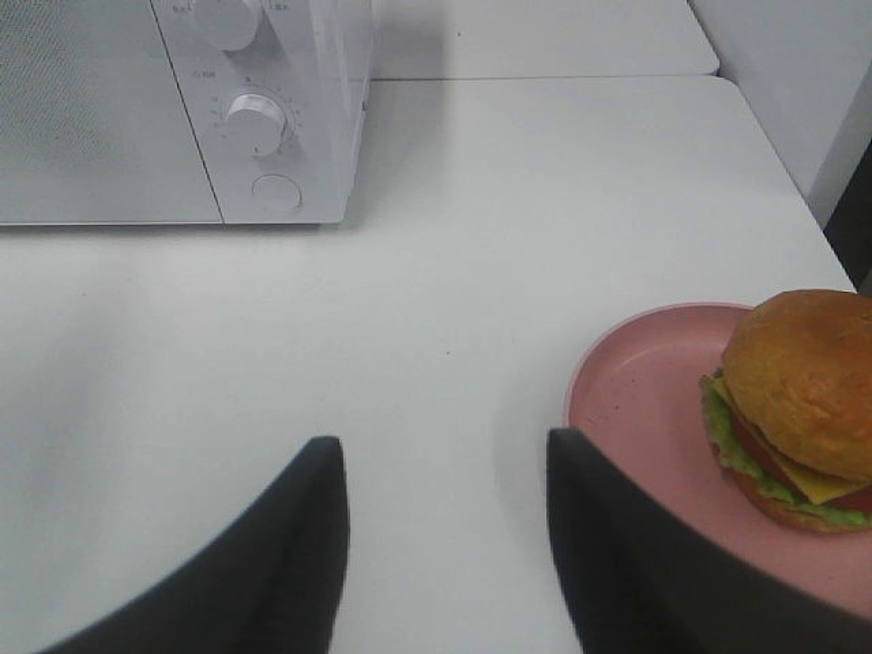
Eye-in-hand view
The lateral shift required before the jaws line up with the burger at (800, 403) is 6.7 in to the right.
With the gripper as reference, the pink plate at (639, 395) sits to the right.
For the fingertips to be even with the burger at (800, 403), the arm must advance 6.9 in.
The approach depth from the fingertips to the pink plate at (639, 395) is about 10.4 in.
